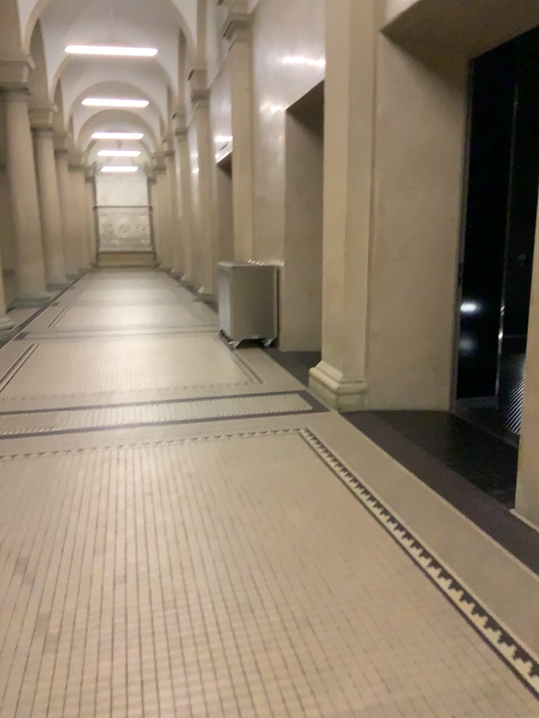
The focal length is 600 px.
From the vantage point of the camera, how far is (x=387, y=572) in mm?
2377

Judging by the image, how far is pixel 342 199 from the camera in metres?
4.43

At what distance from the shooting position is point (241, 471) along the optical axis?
3.44 m

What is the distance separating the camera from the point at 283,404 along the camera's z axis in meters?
4.76

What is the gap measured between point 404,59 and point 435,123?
1.60 feet

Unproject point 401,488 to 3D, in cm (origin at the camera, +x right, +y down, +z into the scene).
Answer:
(71, 74, 319)

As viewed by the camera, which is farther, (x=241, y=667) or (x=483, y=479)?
(x=483, y=479)

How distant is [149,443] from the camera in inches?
155

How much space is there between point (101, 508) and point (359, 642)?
60.6 inches

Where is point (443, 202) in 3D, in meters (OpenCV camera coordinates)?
(1.27, -1.09, 4.33)

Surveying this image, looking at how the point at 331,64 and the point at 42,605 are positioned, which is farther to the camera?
the point at 331,64

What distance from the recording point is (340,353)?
4.66 metres

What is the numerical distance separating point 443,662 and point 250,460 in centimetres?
189

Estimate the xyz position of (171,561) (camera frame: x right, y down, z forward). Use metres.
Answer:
(-0.40, 0.87, 2.48)

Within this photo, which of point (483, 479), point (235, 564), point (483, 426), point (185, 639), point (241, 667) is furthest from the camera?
point (483, 426)

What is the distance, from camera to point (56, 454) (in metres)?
3.77

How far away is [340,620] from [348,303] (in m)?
2.83

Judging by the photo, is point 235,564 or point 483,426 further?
point 483,426

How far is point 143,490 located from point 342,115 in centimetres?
301

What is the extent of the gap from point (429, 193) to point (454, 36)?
1.01 m

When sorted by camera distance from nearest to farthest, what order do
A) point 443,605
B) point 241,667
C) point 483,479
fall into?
point 241,667, point 443,605, point 483,479

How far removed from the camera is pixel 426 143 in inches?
167

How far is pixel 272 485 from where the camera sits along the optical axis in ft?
10.6
